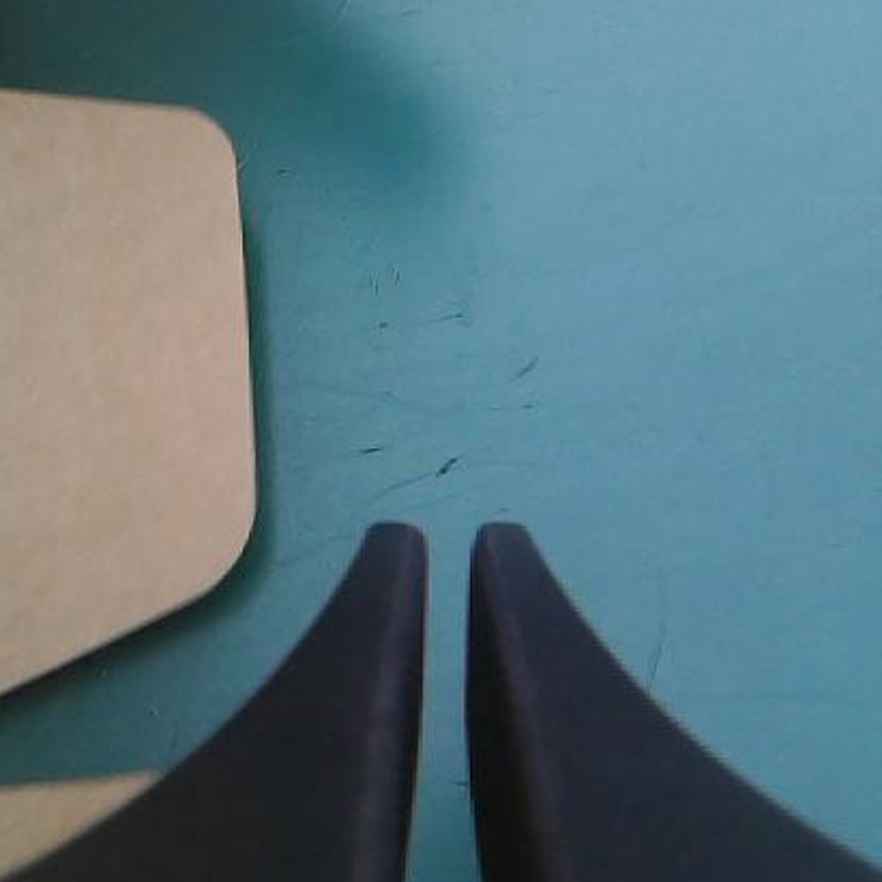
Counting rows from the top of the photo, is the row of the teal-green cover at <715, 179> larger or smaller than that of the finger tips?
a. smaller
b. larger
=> a. smaller
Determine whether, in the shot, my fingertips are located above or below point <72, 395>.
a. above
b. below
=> b. below
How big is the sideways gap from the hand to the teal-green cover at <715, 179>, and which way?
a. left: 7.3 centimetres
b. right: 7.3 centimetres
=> b. right: 7.3 centimetres
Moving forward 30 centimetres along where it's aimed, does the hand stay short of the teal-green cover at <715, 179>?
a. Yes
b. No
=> b. No
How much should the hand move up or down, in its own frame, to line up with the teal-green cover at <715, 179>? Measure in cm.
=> Up: 0.9 centimetres.
